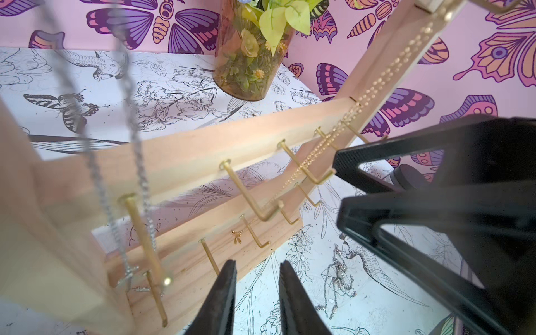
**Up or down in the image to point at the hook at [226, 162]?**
up

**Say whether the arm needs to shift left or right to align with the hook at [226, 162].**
left

